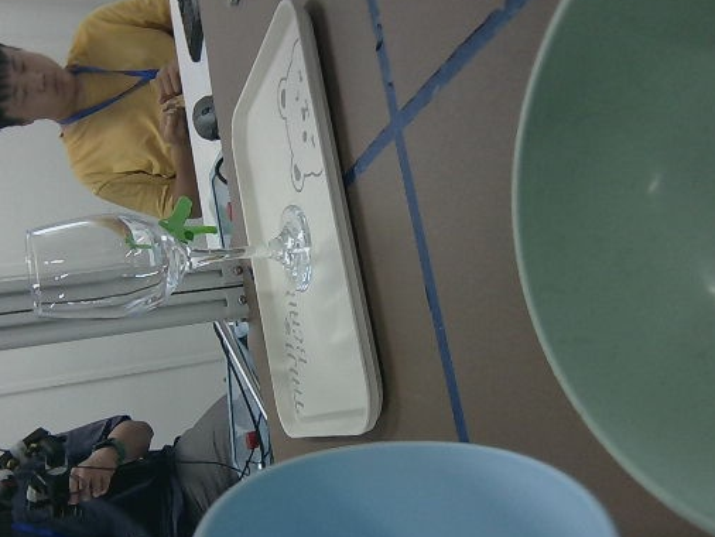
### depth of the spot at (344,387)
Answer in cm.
Its depth is about 47.3cm.

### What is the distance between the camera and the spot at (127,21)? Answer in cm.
Around 172.9cm.

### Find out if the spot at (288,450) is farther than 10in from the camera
Yes

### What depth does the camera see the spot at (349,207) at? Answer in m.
It's roughly 0.433m from the lens.

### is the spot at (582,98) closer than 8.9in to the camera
Yes

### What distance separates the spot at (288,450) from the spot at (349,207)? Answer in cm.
They're about 30.0cm apart.

